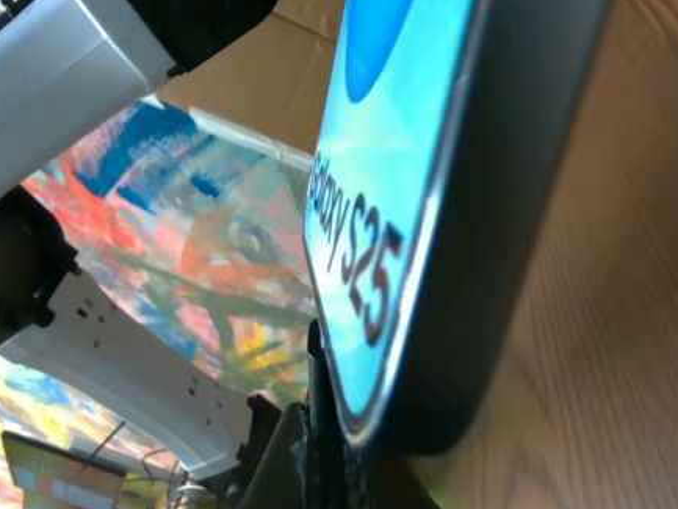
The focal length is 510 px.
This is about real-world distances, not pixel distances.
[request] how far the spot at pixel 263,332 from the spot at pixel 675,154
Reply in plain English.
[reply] Straight line: 1.062 m.
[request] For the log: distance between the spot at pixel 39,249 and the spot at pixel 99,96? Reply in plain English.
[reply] Close to 0.161 m.
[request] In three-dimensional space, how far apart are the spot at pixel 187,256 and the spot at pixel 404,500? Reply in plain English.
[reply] Roughly 1.094 m.
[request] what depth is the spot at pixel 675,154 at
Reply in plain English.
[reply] Roughly 0.312 m.
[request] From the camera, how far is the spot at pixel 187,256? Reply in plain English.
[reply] Roughly 1.101 m from the viewpoint.
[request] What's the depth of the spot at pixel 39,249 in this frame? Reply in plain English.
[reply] 0.332 m from the camera.
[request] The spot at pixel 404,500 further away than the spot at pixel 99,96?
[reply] No.
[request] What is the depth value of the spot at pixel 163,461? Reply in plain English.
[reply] Its depth is about 1.552 m.
